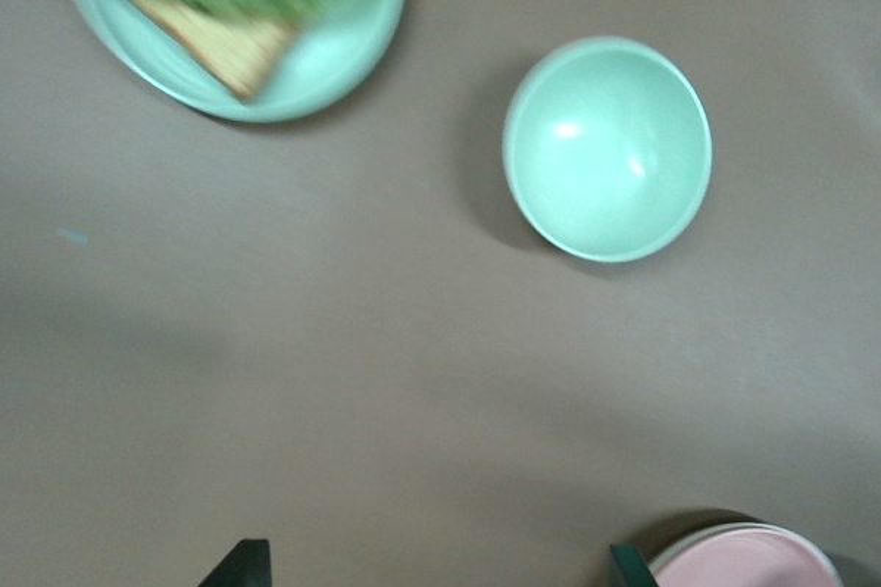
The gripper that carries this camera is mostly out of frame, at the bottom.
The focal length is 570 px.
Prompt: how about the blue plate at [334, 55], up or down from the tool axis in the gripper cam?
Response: up

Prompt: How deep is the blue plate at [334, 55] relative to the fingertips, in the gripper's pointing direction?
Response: 0.230 metres

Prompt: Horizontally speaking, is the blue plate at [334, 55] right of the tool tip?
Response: no

